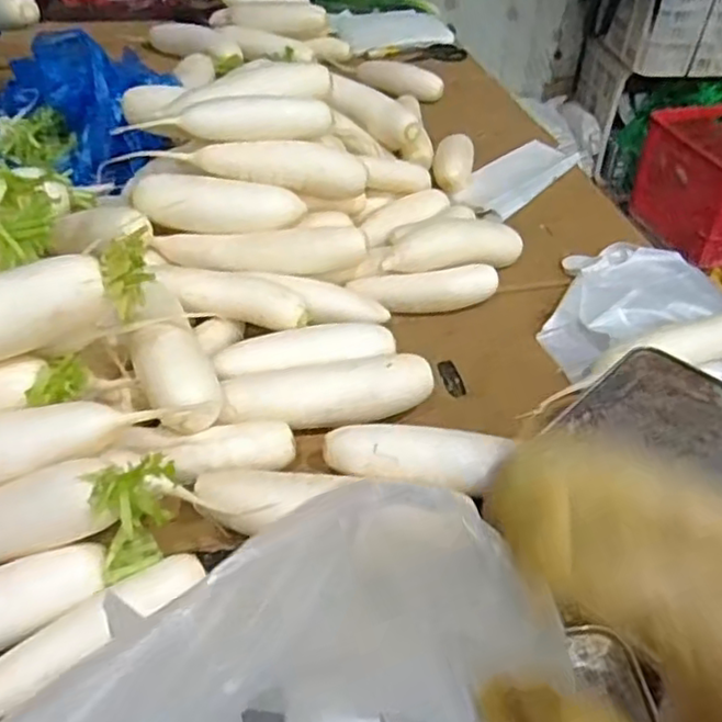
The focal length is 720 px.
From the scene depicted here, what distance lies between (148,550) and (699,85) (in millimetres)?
1911

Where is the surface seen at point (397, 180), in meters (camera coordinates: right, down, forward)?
(0.056, -0.275, 1.078)

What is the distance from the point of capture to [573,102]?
2135 millimetres

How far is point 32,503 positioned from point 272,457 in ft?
0.712

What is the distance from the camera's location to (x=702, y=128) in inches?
72.99

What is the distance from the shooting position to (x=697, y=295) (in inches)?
38.58

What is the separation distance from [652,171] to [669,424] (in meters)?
1.516

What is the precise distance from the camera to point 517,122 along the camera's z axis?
1.320 metres

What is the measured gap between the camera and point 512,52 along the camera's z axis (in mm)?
2060

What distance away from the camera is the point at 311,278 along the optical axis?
913 mm

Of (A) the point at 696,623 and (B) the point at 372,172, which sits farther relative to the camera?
(B) the point at 372,172

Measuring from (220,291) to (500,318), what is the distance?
0.376 meters

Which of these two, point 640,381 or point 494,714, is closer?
point 494,714

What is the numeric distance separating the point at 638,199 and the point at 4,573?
6.508ft

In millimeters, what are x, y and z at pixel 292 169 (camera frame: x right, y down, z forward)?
(-90, -253, 944)

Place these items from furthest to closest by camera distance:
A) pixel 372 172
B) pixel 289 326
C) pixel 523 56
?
pixel 523 56 → pixel 372 172 → pixel 289 326

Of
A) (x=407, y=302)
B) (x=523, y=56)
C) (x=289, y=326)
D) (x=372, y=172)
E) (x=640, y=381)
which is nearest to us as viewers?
(x=640, y=381)

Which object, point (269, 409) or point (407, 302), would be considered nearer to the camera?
point (269, 409)

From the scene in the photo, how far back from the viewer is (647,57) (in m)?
1.813

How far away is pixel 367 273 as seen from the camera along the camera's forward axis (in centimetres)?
94.7

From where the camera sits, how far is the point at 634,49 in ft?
6.043

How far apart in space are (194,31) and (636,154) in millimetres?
1376

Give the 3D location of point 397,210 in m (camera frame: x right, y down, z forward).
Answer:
(0.055, -0.225, 1.058)
